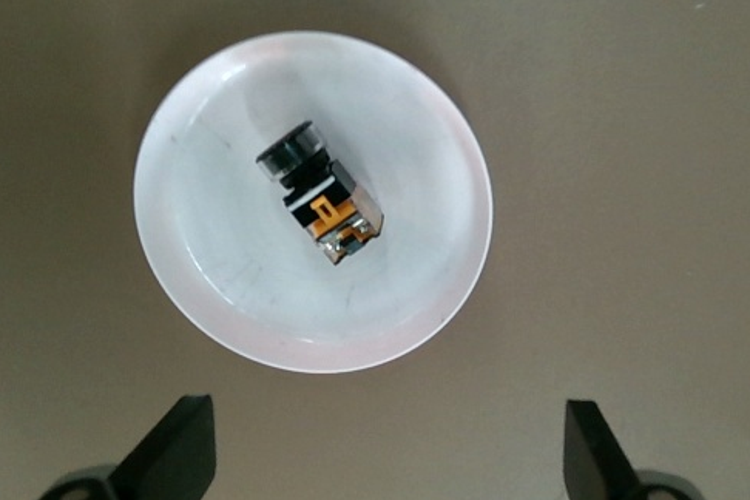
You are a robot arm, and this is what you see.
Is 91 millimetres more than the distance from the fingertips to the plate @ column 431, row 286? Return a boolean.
False
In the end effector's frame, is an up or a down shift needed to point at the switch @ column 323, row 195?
Up.
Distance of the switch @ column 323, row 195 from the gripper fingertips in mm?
~145 millimetres.
